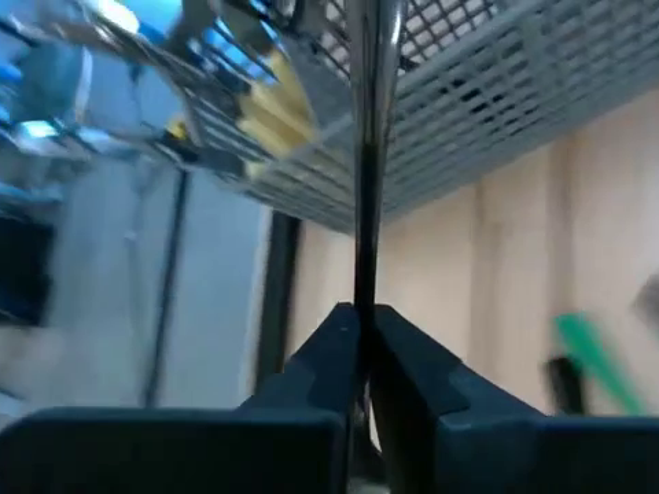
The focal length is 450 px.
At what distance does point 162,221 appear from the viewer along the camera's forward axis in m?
1.647

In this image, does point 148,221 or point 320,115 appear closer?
point 320,115

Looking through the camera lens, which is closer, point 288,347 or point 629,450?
point 629,450

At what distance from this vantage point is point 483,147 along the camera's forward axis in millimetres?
265

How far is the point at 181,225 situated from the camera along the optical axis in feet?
5.197

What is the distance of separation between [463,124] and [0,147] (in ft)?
9.146

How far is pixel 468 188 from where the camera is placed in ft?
0.986

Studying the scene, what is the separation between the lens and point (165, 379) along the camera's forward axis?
1.468 meters

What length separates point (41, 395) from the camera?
185.9 centimetres

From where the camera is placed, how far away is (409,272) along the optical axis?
12.26 inches

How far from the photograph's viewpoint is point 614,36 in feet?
0.693

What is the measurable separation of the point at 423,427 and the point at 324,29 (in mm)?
236

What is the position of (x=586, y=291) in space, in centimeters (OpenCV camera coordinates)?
(14.5, 2.5, 25.1)

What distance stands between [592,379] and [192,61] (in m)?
0.279

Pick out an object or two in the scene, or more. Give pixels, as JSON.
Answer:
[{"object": "slim dark utensil", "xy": [367, 151]}]

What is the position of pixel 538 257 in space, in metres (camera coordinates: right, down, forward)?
(0.125, 0.006, 0.268)

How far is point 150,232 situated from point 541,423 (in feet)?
5.853

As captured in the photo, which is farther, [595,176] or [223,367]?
[223,367]
